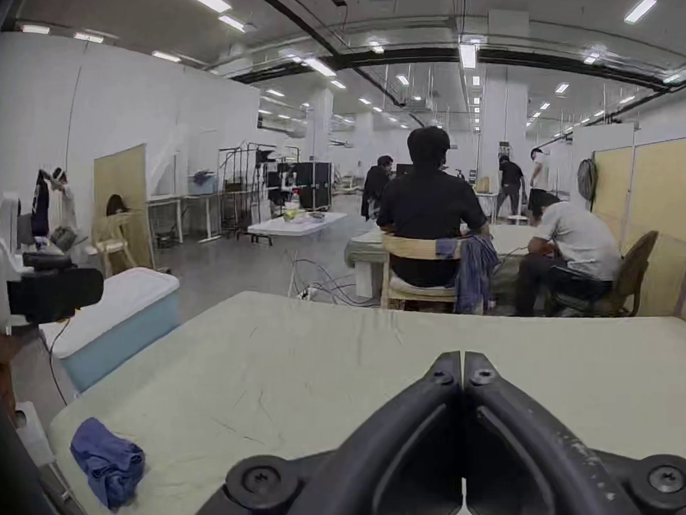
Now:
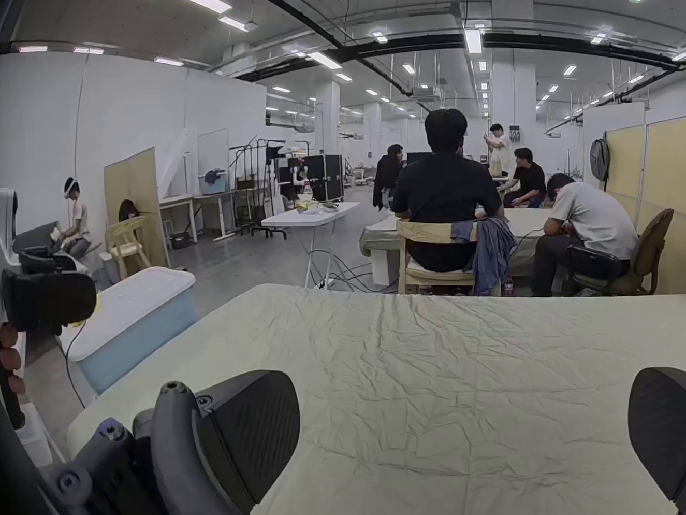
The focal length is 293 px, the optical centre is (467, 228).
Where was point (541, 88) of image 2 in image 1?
[532, 105]
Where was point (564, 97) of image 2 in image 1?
[555, 115]
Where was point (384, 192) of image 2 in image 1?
[371, 203]
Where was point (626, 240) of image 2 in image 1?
[609, 262]
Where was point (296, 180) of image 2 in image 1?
[285, 186]
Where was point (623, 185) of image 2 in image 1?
[609, 206]
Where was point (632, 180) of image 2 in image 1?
[618, 200]
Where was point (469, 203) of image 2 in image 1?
[453, 219]
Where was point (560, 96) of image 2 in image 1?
[551, 114]
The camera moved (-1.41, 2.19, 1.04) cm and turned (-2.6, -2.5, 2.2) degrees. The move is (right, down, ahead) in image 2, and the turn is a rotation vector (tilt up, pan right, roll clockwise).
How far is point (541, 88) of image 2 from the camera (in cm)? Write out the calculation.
Same point in image 1: (532, 105)
Lens distortion: too large to triangulate
Depth by eye ≈ 723.7 cm
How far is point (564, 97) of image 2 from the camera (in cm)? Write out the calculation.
Same point in image 1: (555, 115)
Lens distortion: too large to triangulate
Depth by eye ≈ 725.0 cm
